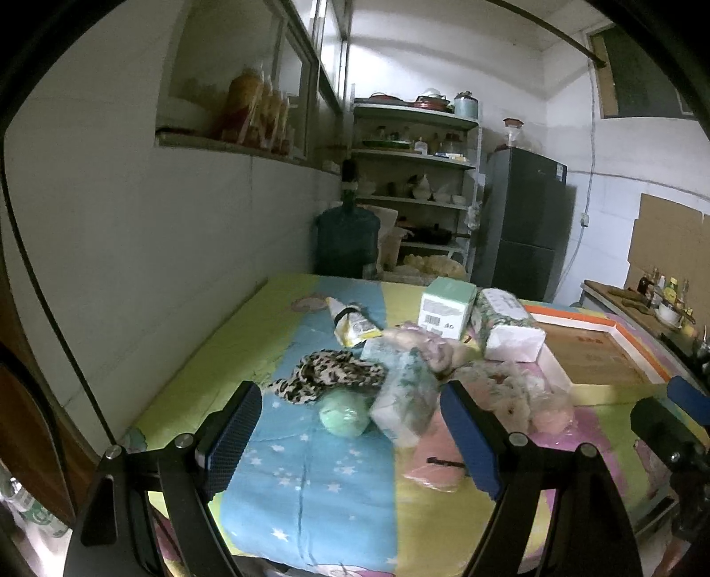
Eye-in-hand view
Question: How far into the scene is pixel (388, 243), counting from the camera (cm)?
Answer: 150 centimetres from the camera.

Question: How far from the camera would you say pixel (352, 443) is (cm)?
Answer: It's 21 centimetres away.

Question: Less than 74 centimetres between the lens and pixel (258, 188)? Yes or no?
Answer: yes

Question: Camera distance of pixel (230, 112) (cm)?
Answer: 35 centimetres, roughly.

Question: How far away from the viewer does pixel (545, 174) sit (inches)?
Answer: The depth is 58 inches.

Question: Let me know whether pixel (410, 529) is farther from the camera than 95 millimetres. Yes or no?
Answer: yes

